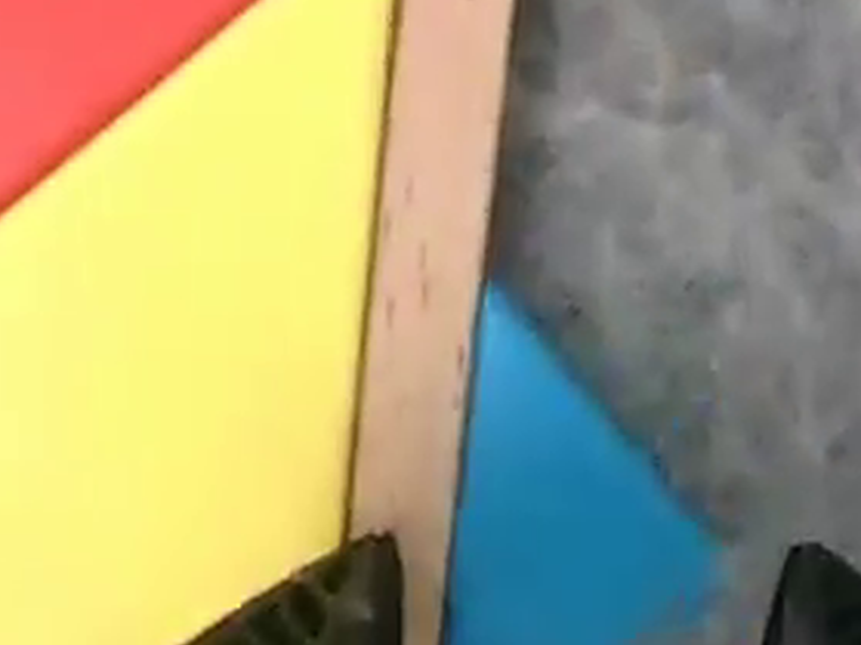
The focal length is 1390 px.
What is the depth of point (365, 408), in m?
0.12
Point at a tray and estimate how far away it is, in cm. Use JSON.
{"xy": [464, 54], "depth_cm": 11.3}
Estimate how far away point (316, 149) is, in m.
0.11
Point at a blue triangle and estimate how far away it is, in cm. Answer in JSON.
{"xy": [557, 492], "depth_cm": 12.2}
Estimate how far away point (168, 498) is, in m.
0.12
